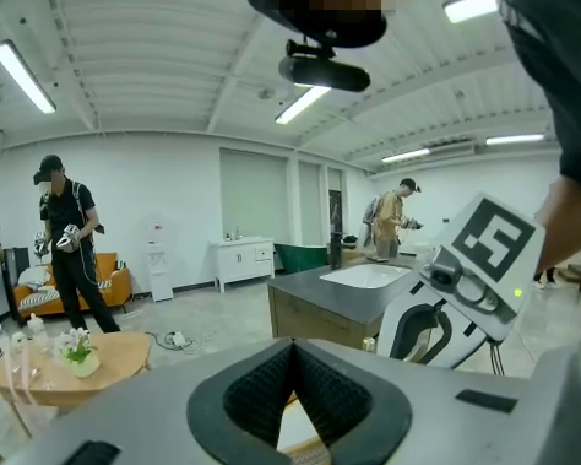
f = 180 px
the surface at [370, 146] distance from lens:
13.6 ft
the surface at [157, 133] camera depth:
8.3 ft
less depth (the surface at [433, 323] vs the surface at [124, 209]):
The surface at [433, 323]
